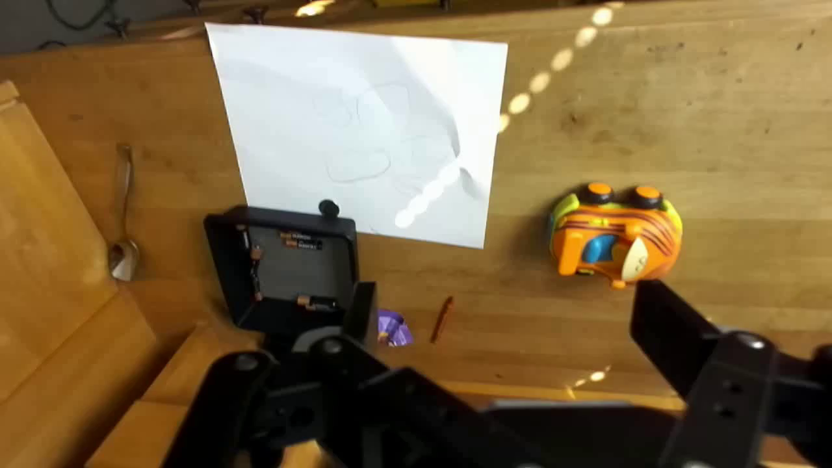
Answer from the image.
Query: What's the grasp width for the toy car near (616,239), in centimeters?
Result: 8.1 cm.
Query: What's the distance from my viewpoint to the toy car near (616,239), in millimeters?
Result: 443 mm.
